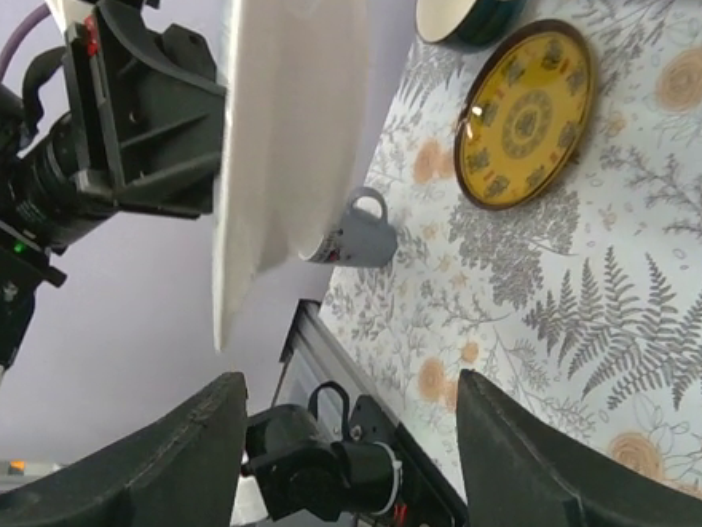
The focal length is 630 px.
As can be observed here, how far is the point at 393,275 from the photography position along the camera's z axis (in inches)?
25.63

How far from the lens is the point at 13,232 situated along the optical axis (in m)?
0.362

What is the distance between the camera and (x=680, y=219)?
37.1 cm

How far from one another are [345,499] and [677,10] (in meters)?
0.432

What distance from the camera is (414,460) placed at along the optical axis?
54.8cm

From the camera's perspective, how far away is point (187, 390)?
81.1 centimetres

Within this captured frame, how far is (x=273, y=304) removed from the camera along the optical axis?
2.687ft

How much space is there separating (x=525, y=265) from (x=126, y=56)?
12.33 inches

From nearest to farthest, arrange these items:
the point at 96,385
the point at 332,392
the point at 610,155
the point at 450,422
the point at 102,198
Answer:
the point at 102,198 < the point at 610,155 < the point at 450,422 < the point at 332,392 < the point at 96,385

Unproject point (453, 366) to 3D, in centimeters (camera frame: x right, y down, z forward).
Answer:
(8.8, 8.8, 53.1)

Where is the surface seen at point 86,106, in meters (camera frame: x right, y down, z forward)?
(-0.126, -0.075, 0.304)

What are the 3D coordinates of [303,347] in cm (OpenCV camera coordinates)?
(-6.1, 11.0, 81.2)

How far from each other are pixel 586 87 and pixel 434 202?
191mm

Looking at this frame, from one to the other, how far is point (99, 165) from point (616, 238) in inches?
12.35

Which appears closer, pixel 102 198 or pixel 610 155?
pixel 102 198

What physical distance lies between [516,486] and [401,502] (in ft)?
1.596

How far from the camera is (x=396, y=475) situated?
543 millimetres

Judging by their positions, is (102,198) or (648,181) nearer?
(102,198)

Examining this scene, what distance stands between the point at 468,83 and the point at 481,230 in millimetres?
155

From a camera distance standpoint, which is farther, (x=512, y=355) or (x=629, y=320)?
(x=512, y=355)

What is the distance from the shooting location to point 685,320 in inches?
13.92

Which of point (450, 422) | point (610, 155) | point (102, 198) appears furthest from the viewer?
point (450, 422)

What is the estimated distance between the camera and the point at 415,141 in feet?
2.178
